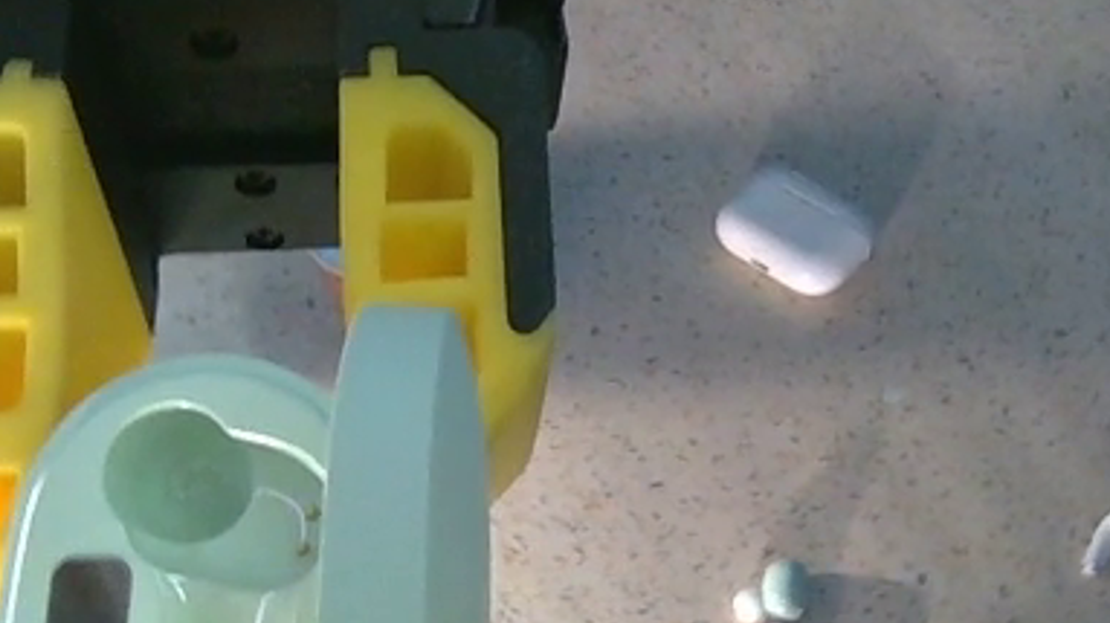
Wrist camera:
Which horizontal direction does the small white case at column 783, row 227 take toward the lid at column 404, row 604 in this image, right or left?
left
Is the small white case at column 783, row 227 narrow enough to fit in the gripper, which opens to 100mm? Write 1 for yes and 0 for no.
1
Looking at the lid at column 404, row 604, would the small white case at column 783, row 227 have to come closer to the camera or go farther from it to end up there?
closer
Regarding the picture, is the small white case at column 783, row 227 down or up from the lid at column 404, row 604?
up
